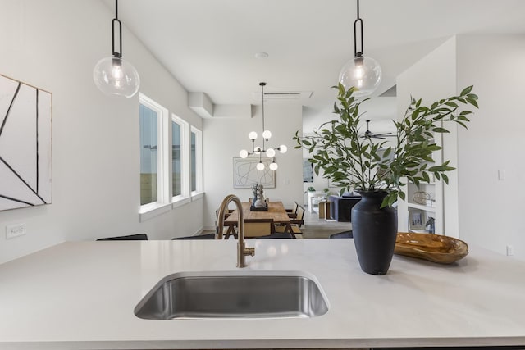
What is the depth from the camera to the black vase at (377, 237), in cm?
99.8
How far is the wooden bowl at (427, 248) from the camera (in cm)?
122.5
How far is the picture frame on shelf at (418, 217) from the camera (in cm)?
380.5
